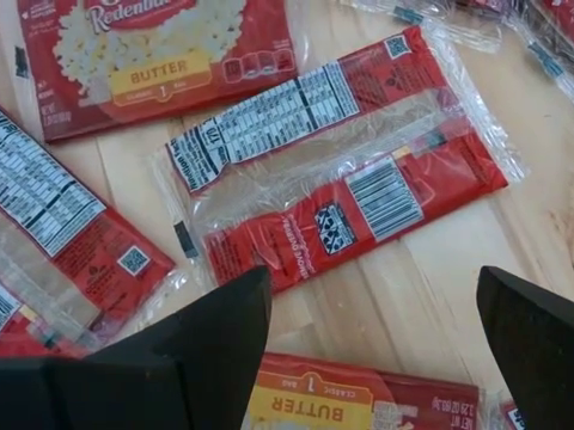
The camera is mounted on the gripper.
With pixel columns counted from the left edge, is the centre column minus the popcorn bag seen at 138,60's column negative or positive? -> positive
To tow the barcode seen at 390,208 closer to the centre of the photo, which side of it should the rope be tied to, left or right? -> left
